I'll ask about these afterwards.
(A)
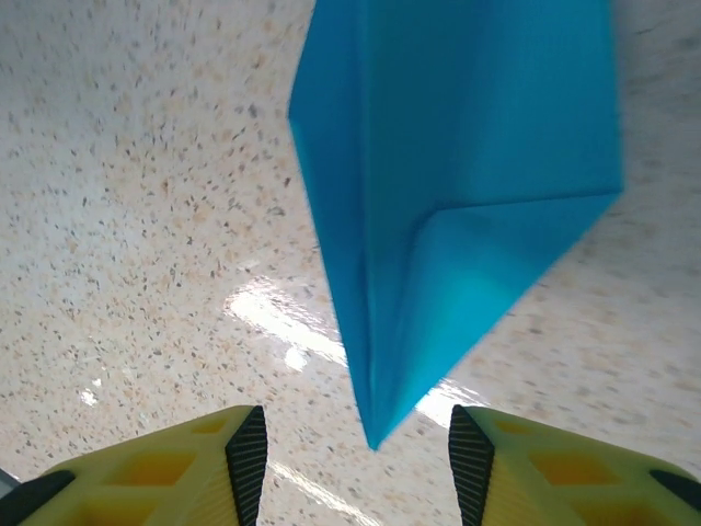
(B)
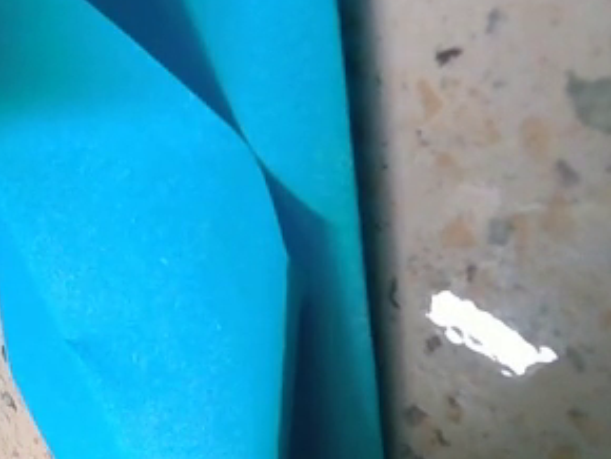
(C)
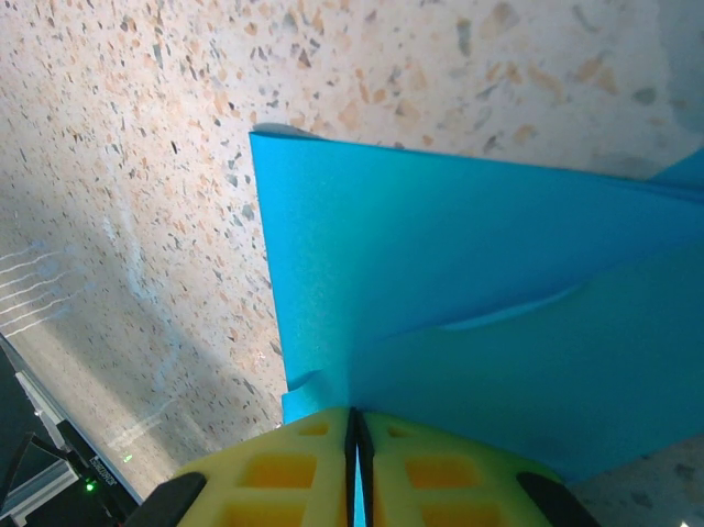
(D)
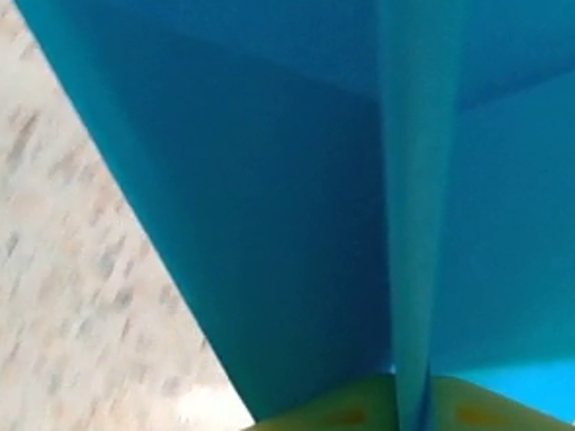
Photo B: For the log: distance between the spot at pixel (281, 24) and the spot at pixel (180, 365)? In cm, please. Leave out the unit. 4.4
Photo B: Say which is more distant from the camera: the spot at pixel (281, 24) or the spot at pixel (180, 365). spot at pixel (180, 365)
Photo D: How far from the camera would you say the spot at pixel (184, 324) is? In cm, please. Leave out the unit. 16.4
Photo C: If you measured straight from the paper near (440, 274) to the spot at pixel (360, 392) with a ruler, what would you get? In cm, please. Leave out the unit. 3.6
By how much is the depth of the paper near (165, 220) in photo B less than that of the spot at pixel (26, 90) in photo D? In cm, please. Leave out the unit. 6.8
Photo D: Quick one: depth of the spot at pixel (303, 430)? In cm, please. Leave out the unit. 7.8
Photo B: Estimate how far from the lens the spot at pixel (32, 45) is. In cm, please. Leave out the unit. 9.8
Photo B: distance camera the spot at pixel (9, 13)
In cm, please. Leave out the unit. 10.1
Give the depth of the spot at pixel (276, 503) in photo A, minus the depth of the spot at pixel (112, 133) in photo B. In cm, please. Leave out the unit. 10.8
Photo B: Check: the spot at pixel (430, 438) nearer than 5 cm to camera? No
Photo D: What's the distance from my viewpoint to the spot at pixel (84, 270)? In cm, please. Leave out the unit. 16.5
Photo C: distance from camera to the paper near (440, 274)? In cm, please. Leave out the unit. 6.3
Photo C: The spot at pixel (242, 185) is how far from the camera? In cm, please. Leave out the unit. 8.6
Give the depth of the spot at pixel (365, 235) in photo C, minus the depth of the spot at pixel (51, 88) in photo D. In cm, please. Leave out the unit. -8.5
